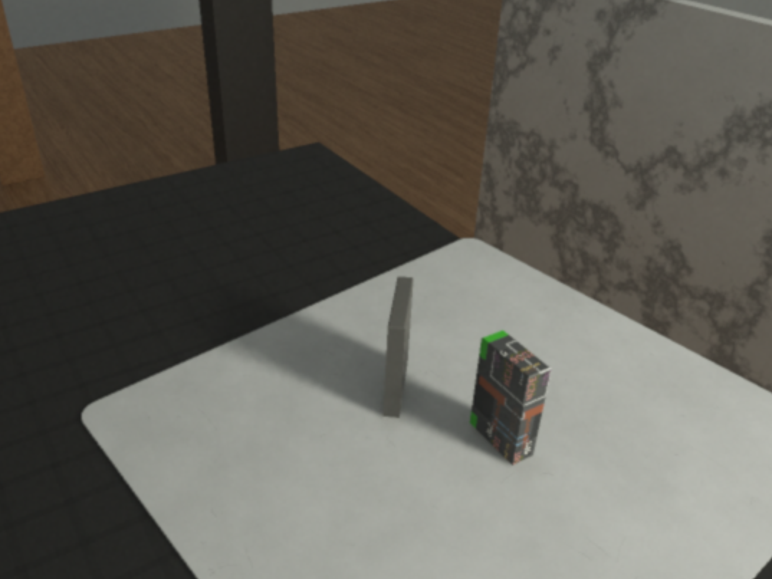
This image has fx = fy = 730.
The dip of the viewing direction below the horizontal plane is 34°.
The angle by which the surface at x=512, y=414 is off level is 90°.
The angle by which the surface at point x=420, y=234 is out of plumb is 90°.
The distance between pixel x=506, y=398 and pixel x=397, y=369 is 7.9 cm.
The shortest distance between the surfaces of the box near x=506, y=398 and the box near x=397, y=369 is 5.2 cm.
